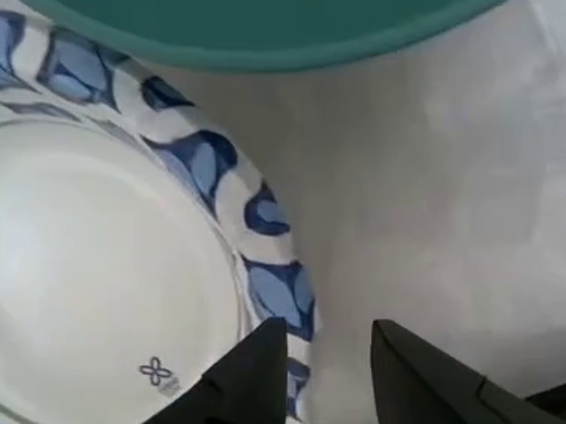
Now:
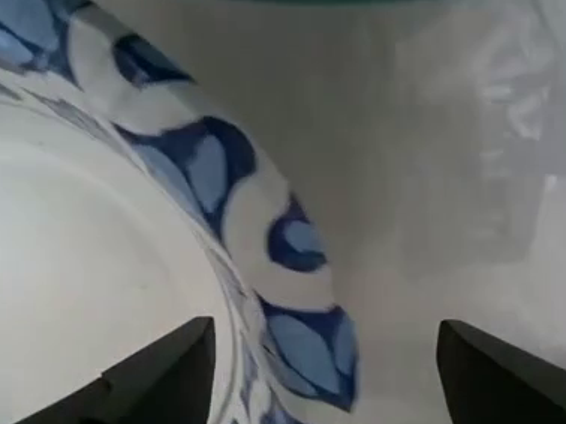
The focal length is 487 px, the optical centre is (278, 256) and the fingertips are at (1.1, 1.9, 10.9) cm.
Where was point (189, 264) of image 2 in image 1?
[200, 243]
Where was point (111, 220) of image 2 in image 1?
[142, 210]
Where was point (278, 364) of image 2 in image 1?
[259, 308]
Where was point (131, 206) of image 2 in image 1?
[156, 198]
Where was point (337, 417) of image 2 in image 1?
[301, 345]
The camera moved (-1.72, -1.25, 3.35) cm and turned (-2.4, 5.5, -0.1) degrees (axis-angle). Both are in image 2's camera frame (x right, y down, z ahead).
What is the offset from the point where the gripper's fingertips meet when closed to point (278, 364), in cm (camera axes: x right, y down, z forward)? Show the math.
Match in image 1: (259, 308)
Lens distortion: small
With the camera's turn undone = (259, 308) rotated by (2.4, -5.5, 0.1) degrees = (212, 288)
Disparity in y = 288 - 364 = -76 px
Pixels from centre = 288 - 256 = 32 px
Depth = (focal length · move down - pixels from centre · move ahead) / disparity = (487 · (-1.25) - 32 · 3.35) / (-76) = (-608.75 - 107.2) / (-76) = -715.95 / (-76) = 9.4 cm
Right of the camera = (x - centre x) · depth / focal length = (278 - 278) · 9.4 / 487 = 0.0 cm
Down from the camera = (y - centre y) · depth / focal length = (364 - 256) · 9.4 / 487 = 2.1 cm
From the fingertips = (right, down, depth) - fingertips = (0.0, 2.1, 9.4) - (1.1, 1.9, 10.9) = (-1.1, 0.2, -1.5) cm
Between the fingers? yes
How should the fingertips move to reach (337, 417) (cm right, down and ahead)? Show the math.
Match in image 1: (301, 345)
Lens distortion: small
With the camera's turn undone = (301, 345) rotated by (2.4, -5.5, 0.1) degrees = (254, 324)
Disparity in y = 324 - 417 = -93 px
Pixels from centre = 324 - 256 = 68 px
Depth = (focal length · move down - pixels from centre · move ahead) / disparity = (487 · (-1.25) - 68 · 3.35) / (-93) = (-608.75 - 227.8) / (-93) = -836.55 / (-93) = 9.0 cm
Right of the camera = (x - centre x) · depth / focal length = (337 - 278) · 9.0 / 487 = 1.1 cm
Down from the camera = (y - centre y) · depth / focal length = (417 - 256) · 9.0 / 487 = 3.0 cm
From the fingertips = (right, down, depth) - fingertips = (1.1, 3.0, 9.0) - (1.1, 1.9, 10.9) = (0.0, 1.1, -1.9) cm
Between the fingers? yes
